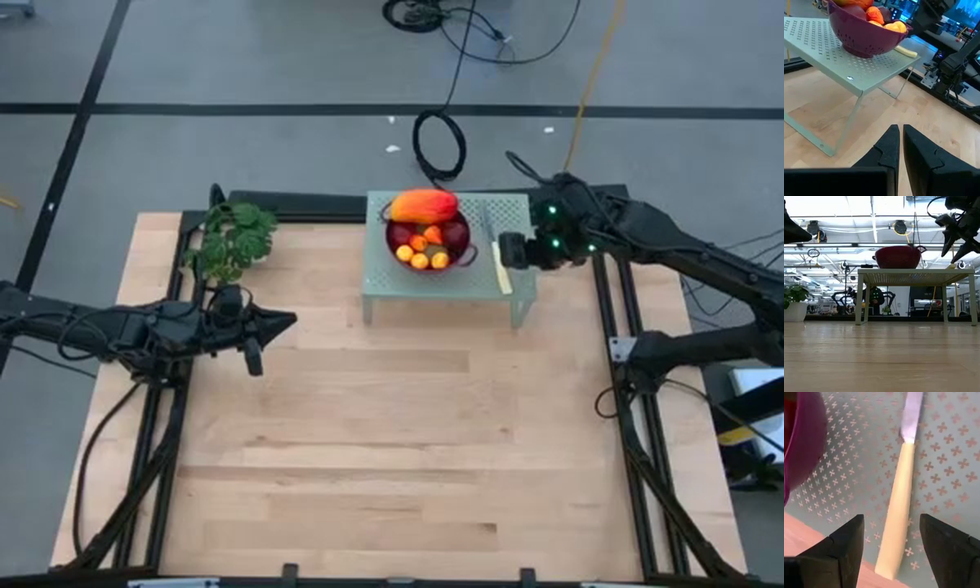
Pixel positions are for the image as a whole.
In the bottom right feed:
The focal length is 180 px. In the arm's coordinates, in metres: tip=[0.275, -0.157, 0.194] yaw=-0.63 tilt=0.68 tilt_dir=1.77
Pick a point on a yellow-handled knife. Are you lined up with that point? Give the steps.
Yellow-handled knife: at (900, 501)
Going straight down, the gripper lands at: (912, 517)
Error right in the image ≈ -0.007 m
Error up in the image ≈ 0.013 m
Image right, in the arm's axes = (cos(yaw), sin(yaw)) = (cos(-0.63), sin(-0.63)) = (0.808, -0.589)
Image up, in the arm's axes = (-sin(yaw), cos(yaw)) = (0.589, 0.808)
Move = error right × image right + error up × image up = -0.007 × (0.808, -0.589) + 0.013 × (0.589, 0.808) = (0.002, 0.015) m
Target = tip + move = (0.275, -0.157) + (0.002, 0.015) = (0.277, -0.142) m
Distance to move = √(0.002² + 0.015²) = 0.015 m
Lined up (within 0.02 m)? 0.015 < 0.02, so yes
